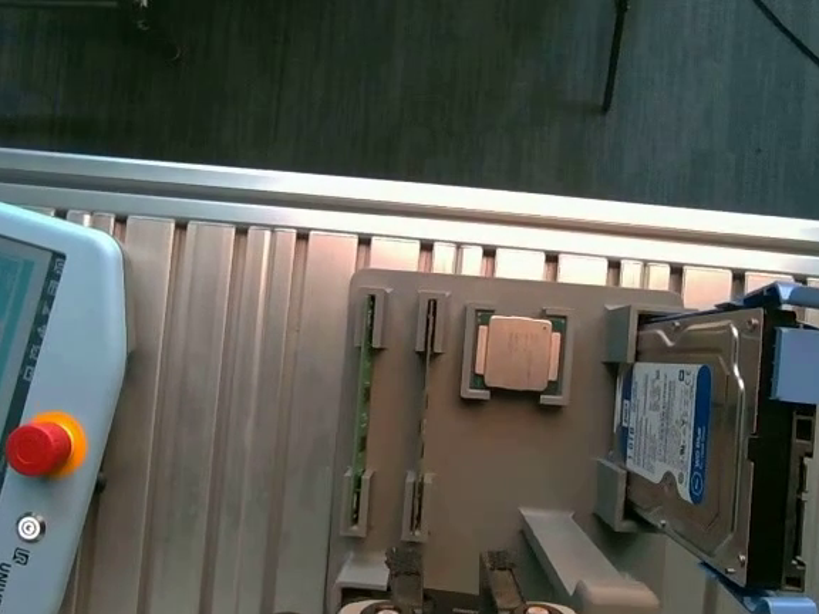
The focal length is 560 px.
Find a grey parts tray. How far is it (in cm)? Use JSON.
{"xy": [462, 485], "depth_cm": 34.5}
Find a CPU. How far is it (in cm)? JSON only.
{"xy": [519, 354], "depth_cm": 33.4}
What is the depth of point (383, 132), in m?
1.208
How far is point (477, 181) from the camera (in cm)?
120.6
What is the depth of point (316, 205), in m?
0.362
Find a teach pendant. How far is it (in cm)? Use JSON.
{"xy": [29, 428], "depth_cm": 29.8}
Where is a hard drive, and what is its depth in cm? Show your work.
Location: (683, 442)
Edges: (706, 561), (720, 310)
Size in pixels = sqrt((720 - 706)**2 + (561 - 310)**2) = 251 px
Real size ~ 10.1 cm
Distance = focal length * real size / size in pixels = 560 * 10.1 / 251 = 22.5 cm
